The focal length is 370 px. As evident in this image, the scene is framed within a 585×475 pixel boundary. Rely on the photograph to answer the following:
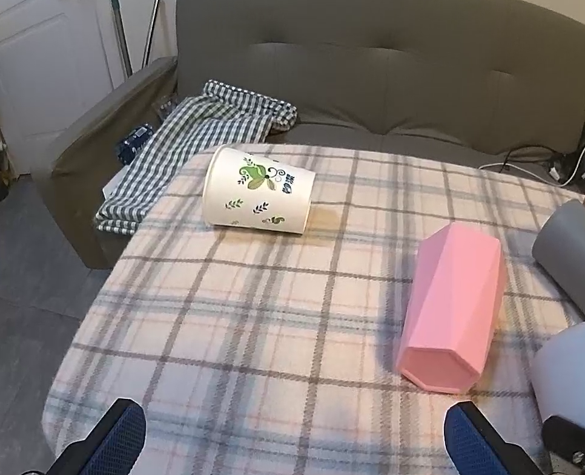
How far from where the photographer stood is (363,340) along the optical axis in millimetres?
238

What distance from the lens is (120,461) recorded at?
0.257 feet

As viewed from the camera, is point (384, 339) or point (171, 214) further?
point (171, 214)

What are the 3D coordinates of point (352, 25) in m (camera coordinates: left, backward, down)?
(-0.149, -0.836, -0.551)

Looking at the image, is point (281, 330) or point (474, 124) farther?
point (474, 124)

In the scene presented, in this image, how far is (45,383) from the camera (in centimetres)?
73.5

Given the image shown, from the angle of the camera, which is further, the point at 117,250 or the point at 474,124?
the point at 474,124

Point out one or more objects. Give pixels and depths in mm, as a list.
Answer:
- pink faceted cup [453,302]: 192 mm
- grey sofa [368,60]: 874 mm
- tabletop [247,345]: 236 mm

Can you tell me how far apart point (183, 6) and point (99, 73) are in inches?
19.78

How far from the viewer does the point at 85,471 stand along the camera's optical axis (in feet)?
0.20

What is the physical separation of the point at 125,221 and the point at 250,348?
541 millimetres

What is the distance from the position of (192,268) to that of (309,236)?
10.1cm

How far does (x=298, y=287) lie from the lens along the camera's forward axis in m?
0.28

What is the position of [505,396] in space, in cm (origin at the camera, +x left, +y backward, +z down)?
(-14.1, -20.0, 9.9)

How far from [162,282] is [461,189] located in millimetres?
320

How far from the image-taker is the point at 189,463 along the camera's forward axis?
0.570ft

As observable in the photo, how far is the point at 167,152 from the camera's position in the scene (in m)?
0.79

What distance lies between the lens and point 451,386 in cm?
19.3
